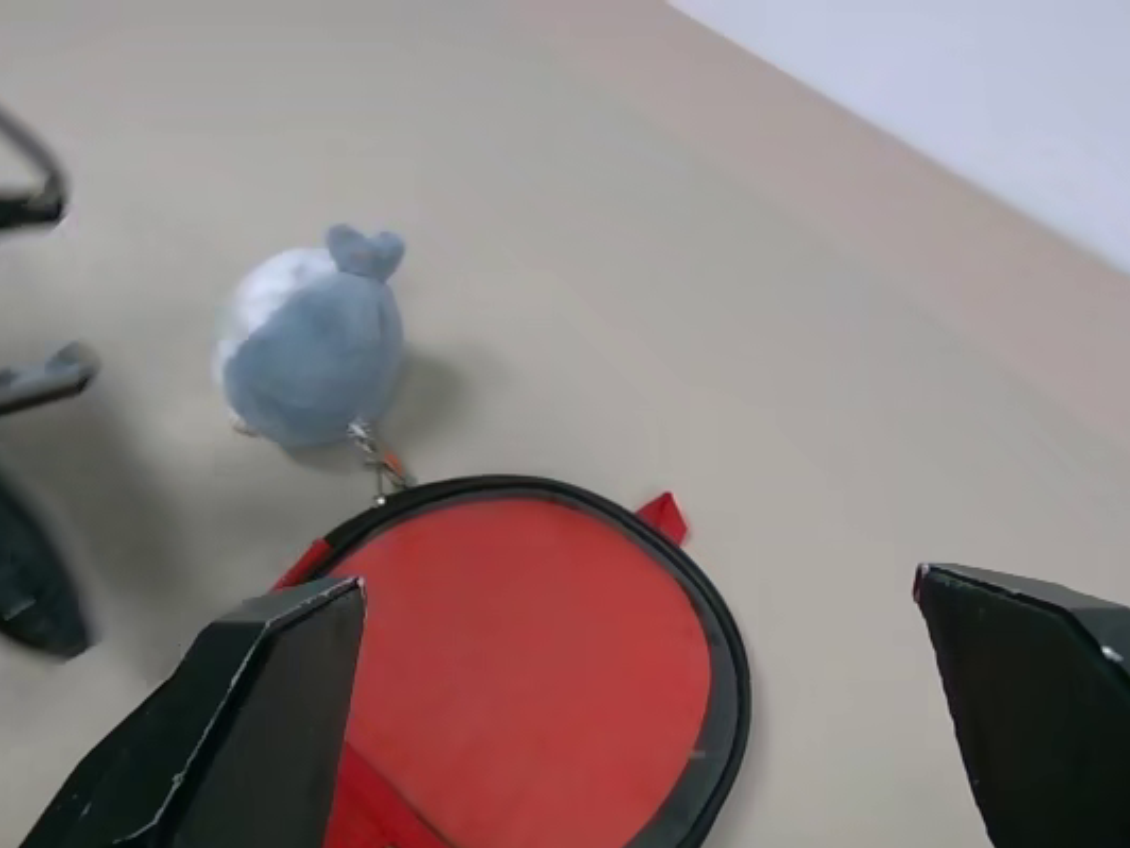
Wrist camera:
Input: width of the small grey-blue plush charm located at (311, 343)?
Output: 66 millimeters
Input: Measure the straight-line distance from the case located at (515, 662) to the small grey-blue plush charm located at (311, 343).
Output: 136 millimeters
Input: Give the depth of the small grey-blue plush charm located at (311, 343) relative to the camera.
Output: 302 millimeters
